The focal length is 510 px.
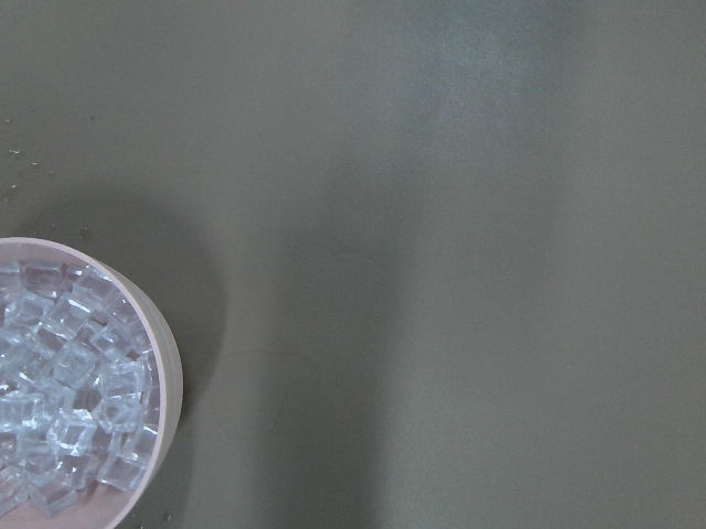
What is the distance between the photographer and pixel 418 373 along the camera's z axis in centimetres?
37.7

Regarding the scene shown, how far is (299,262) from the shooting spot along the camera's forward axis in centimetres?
39.2

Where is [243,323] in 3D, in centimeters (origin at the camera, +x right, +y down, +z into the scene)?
(-8.6, 4.7, 39.3)

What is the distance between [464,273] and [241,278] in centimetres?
17.1

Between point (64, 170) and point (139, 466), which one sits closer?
point (139, 466)

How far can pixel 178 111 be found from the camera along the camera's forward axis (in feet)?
1.349

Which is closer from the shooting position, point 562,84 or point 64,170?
point 562,84

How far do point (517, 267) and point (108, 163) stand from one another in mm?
333

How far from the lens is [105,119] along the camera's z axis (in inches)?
16.42

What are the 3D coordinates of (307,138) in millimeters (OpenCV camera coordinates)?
(-37, -98, 399)

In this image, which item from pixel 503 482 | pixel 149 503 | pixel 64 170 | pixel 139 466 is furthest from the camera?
pixel 64 170

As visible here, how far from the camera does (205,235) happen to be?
0.401 meters

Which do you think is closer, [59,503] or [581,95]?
[59,503]

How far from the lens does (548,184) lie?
378mm

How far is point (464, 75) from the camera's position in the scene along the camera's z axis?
391 millimetres

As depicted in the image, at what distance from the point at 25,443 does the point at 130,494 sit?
0.078 m

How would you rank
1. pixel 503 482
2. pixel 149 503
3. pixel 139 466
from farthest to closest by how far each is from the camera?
pixel 149 503, pixel 503 482, pixel 139 466

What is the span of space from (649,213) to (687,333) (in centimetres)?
9.0

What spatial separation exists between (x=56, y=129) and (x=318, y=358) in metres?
0.288

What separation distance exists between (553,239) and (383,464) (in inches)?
8.16

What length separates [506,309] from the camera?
374 millimetres

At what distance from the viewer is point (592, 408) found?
0.363 metres

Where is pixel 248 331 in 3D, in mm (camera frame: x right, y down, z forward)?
(-81, 53, 392)
